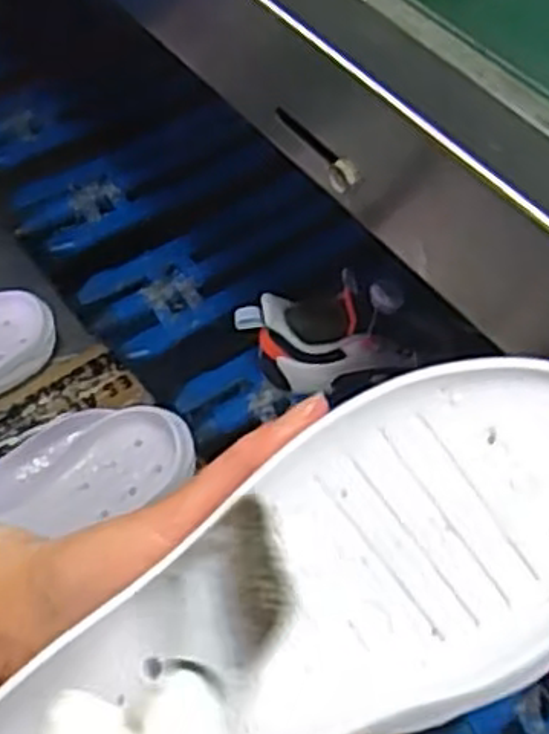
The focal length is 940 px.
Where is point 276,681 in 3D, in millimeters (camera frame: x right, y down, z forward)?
(0, 87, 277)

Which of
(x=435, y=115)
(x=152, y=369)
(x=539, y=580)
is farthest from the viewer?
(x=152, y=369)

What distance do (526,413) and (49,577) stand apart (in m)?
0.153

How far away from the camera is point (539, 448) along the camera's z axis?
27.1 centimetres

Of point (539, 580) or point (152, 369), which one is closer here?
point (539, 580)

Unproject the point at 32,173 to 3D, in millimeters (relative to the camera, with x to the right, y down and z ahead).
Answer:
(-236, -189, 898)

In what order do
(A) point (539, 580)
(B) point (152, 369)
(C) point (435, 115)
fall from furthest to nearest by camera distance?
(B) point (152, 369)
(C) point (435, 115)
(A) point (539, 580)

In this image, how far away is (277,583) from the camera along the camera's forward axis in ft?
0.928

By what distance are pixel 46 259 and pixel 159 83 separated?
0.831 feet

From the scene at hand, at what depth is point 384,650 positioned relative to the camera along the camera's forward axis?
0.903 ft

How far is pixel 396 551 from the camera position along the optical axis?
282mm

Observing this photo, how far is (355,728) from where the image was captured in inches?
10.28

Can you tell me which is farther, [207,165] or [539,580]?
[207,165]

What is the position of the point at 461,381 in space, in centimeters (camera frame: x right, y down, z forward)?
(5.5, 0.4, 28.0)

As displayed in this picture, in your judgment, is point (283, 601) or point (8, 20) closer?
point (283, 601)

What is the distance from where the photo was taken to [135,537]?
297 mm

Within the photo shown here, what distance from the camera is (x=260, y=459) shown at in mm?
295

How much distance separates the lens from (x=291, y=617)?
28.1 cm

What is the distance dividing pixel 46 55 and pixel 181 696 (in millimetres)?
819

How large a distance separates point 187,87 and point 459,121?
675 millimetres

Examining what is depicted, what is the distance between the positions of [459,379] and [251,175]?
0.652m

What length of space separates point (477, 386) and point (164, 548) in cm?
10.6

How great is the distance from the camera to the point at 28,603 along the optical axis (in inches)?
11.91
